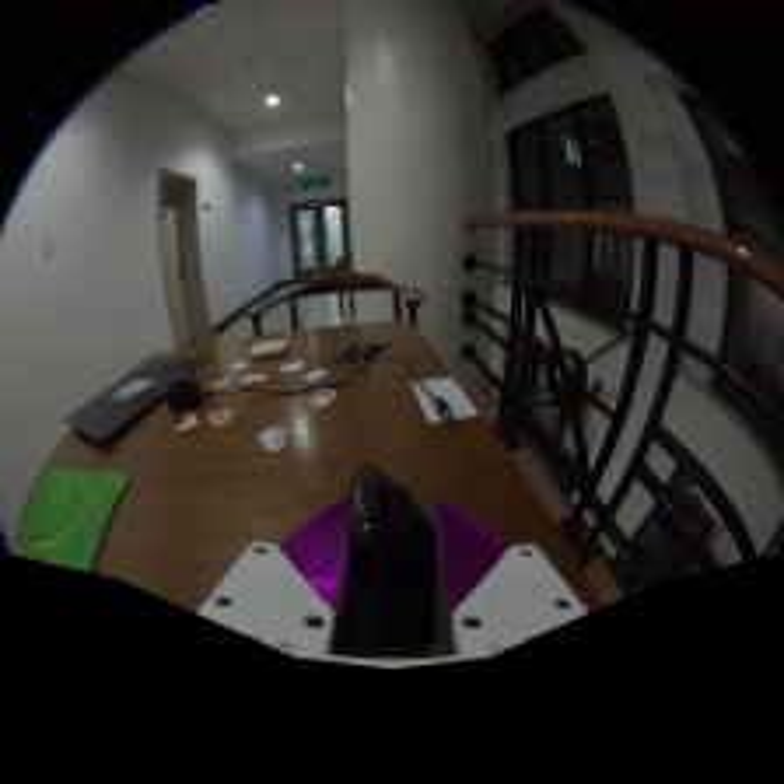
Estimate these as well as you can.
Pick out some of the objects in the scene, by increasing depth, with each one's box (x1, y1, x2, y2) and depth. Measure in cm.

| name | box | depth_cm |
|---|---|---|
| white sticker | [256, 427, 287, 452] | 30.8 |
| white sticker | [175, 413, 200, 430] | 33.8 |
| black cable | [378, 354, 455, 424] | 34.0 |
| white sticker | [206, 410, 231, 427] | 34.7 |
| small black box | [168, 378, 203, 413] | 36.0 |
| white sticker | [312, 388, 336, 410] | 38.9 |
| white paper sheet | [413, 378, 480, 424] | 39.2 |
| wooden chair | [248, 270, 424, 336] | 123.9 |

